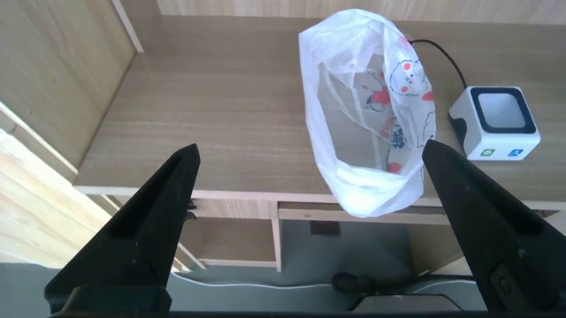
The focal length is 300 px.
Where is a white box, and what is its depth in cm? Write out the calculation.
Position in the image: (492, 120)
Edge pixels: (494, 87), (494, 160)
Size in pixels = 160 - 87 = 73 px
True size: about 12.1 cm
Depth = focal length * true size / size in pixels = 300 * 12.1 / 73 = 49.7 cm
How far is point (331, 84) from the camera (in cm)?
55.7
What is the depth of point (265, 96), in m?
0.558
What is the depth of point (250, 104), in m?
0.547
